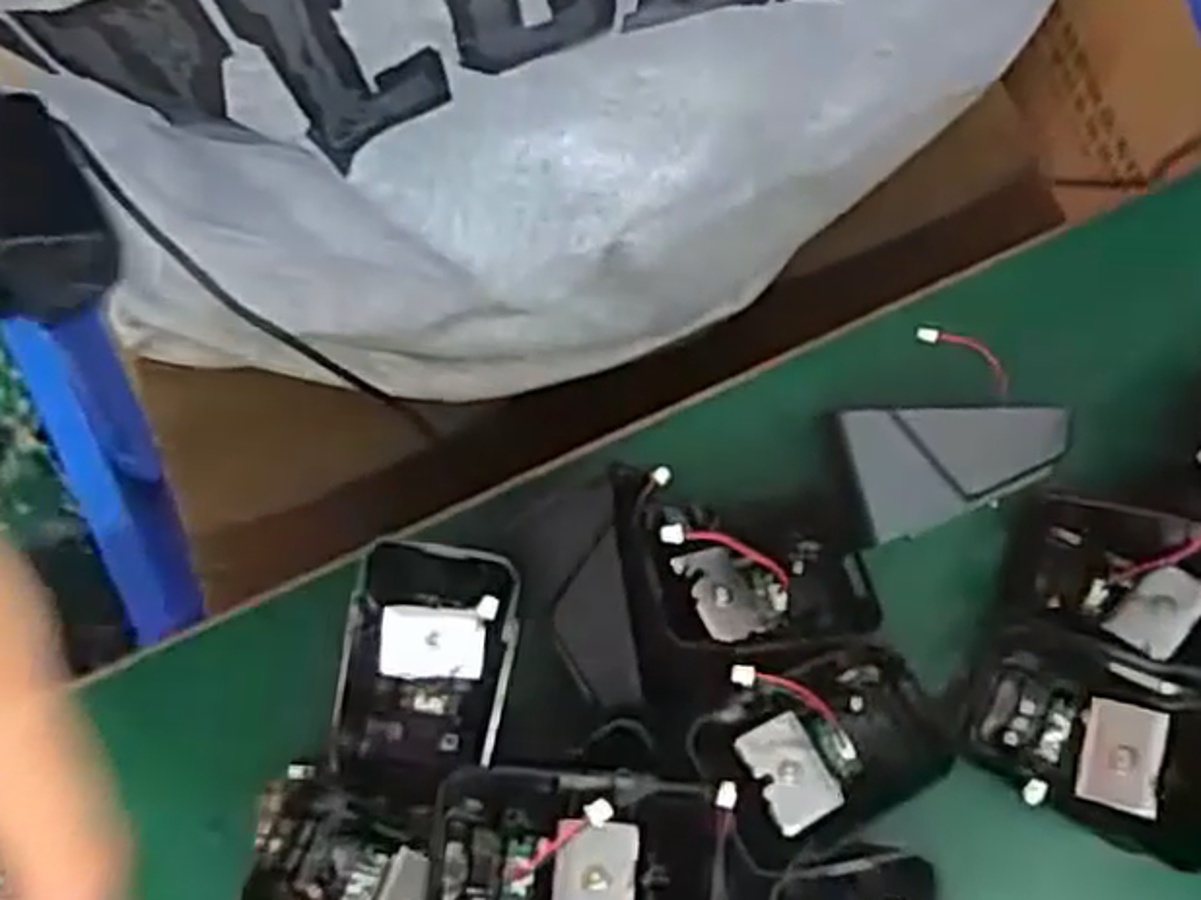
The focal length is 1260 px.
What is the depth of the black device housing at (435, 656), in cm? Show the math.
Opposite edges: (448, 546), (406, 799)
Real size ≈ 7.0 cm
Apparent size = √((448 - 406)² + (799 - 546)²) = 256 px
Distance = focal length · real size / apparent size = 1260 · 7.0 / 256 = 34.5 cm
